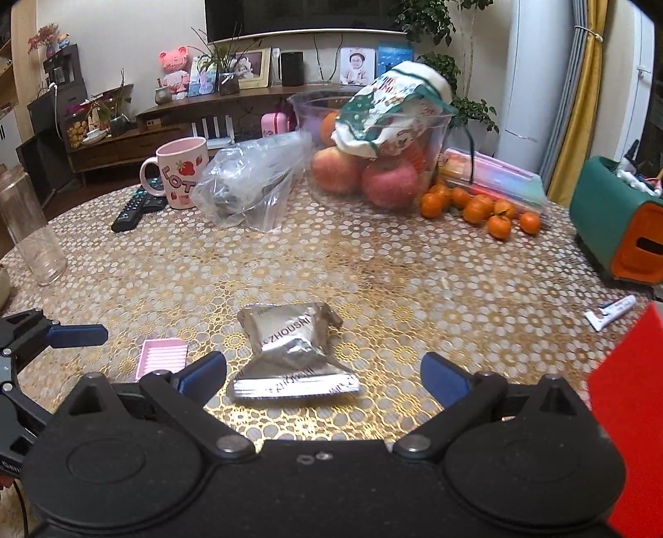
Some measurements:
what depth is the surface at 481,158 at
17.9 inches
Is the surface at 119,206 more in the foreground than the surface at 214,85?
Yes
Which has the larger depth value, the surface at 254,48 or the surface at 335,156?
The surface at 254,48
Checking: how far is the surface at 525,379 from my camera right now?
8.7 inches
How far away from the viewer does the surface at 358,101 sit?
14.9 inches
